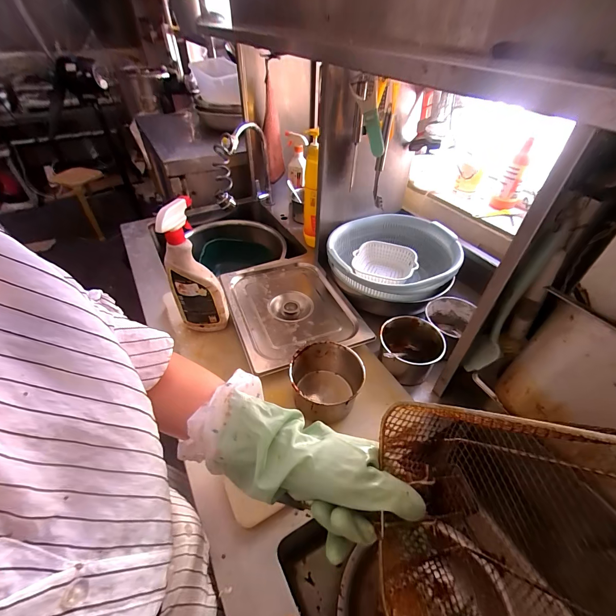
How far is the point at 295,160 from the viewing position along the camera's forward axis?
1.084m

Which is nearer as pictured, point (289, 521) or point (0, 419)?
point (0, 419)

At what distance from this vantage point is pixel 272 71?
1.100 metres

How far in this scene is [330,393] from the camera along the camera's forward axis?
56.9 centimetres

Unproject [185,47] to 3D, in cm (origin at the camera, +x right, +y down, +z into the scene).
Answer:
(-81.4, -174.0, 207.0)

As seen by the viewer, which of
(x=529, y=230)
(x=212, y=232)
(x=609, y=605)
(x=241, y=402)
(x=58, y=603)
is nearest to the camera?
(x=58, y=603)

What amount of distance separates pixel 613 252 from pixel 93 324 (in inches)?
32.69

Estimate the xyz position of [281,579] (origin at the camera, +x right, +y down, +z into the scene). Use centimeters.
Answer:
(-3.4, 35.4, 40.9)

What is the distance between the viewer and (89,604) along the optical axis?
0.168 meters

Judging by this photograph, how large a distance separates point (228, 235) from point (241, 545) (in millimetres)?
956

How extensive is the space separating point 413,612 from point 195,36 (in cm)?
223.2

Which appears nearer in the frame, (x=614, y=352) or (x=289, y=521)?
(x=614, y=352)

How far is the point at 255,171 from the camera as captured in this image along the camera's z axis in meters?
1.108

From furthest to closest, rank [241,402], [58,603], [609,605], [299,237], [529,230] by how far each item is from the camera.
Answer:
[299,237] → [609,605] → [529,230] → [241,402] → [58,603]

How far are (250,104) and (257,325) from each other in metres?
0.810

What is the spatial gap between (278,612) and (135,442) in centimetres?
34.4

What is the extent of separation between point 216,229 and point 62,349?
3.337 feet

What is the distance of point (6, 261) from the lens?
0.575 ft

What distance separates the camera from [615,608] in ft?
1.409

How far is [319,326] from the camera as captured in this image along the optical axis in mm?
671

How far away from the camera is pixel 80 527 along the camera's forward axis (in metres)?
0.181

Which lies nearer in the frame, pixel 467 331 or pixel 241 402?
pixel 241 402

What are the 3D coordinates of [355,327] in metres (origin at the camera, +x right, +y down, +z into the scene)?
(0.103, 0.041, 0.666)
